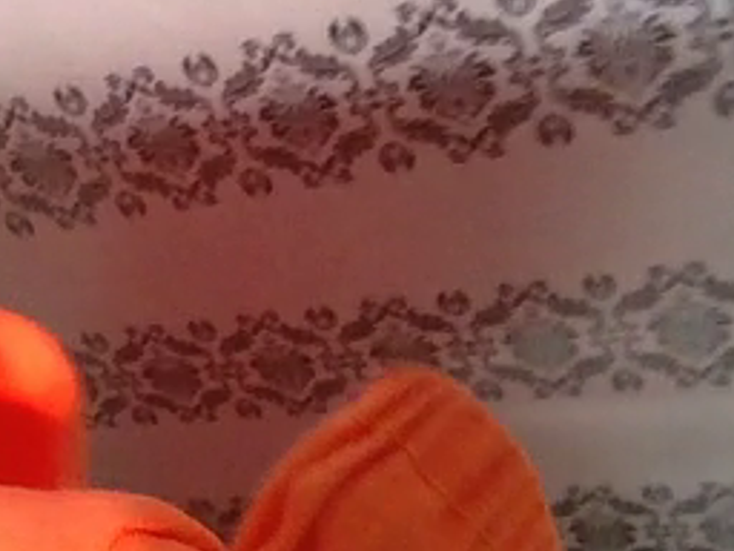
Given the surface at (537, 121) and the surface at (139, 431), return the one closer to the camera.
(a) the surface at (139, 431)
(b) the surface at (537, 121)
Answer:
b
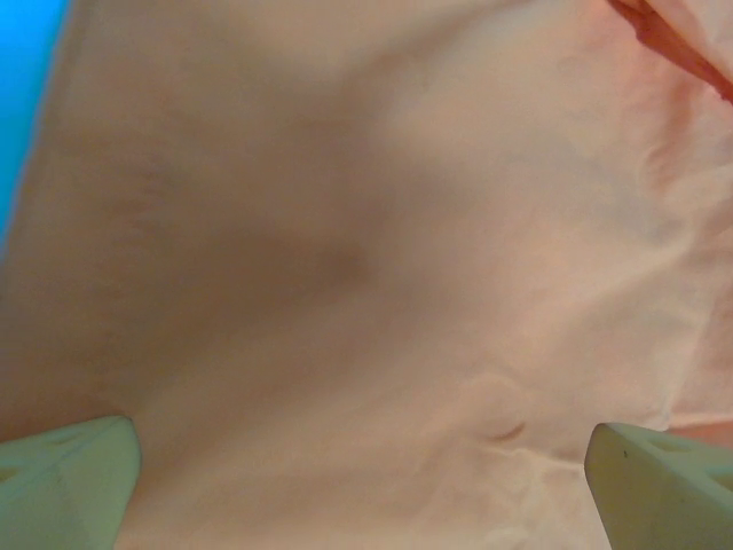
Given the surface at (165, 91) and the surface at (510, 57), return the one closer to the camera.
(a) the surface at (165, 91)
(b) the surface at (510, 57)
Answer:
a
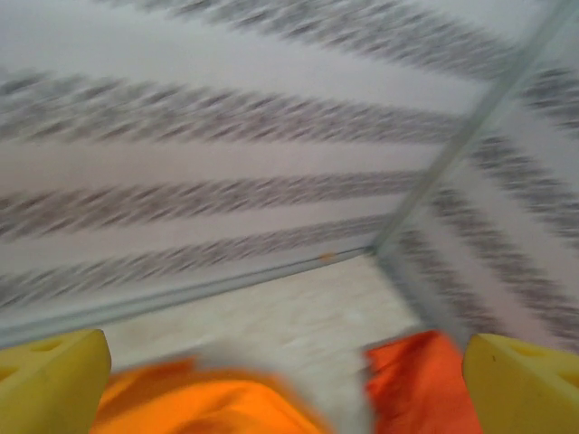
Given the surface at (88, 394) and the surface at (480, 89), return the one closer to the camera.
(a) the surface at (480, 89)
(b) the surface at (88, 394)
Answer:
b
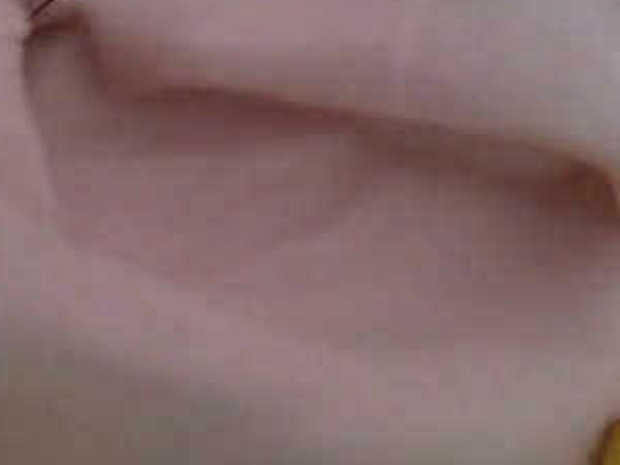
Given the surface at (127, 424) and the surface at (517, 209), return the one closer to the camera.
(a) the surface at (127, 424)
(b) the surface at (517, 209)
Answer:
a
